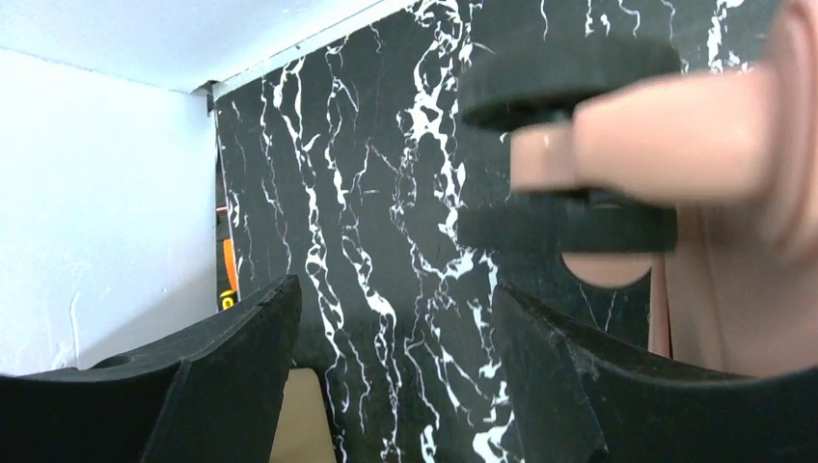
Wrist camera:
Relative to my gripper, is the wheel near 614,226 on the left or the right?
right
